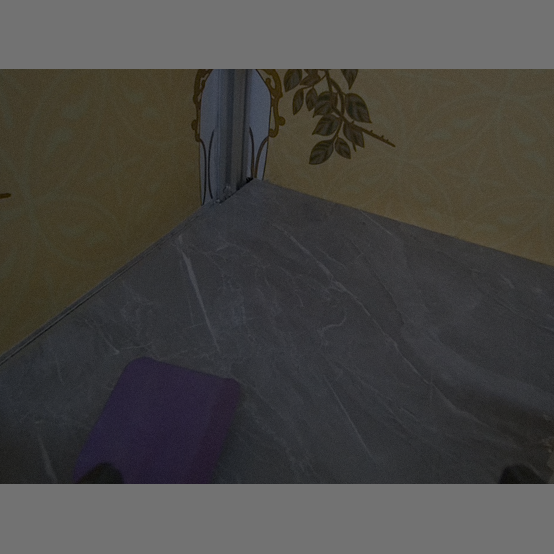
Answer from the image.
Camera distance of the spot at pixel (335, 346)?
Approximately 317 millimetres.
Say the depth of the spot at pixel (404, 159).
Approximately 494 millimetres.
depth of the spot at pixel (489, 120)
Approximately 436 millimetres.
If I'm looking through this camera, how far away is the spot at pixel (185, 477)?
Approximately 215 millimetres.
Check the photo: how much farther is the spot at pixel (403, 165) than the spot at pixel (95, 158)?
Approximately 136 millimetres.
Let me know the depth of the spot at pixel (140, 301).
Approximately 337 millimetres.
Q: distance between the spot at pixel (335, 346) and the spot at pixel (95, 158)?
Approximately 263 millimetres.
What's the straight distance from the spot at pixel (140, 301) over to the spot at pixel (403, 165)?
Approximately 357 millimetres.
